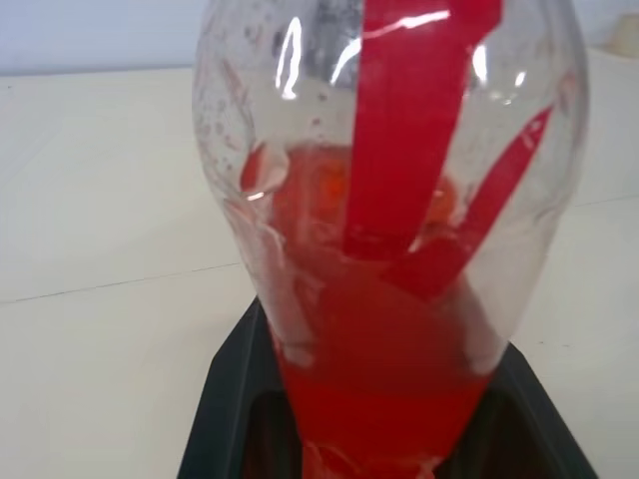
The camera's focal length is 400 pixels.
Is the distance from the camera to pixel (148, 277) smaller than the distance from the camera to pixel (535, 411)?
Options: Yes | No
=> No
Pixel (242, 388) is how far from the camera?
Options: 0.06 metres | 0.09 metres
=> 0.06 metres
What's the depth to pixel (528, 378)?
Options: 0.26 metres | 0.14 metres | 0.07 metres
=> 0.07 metres
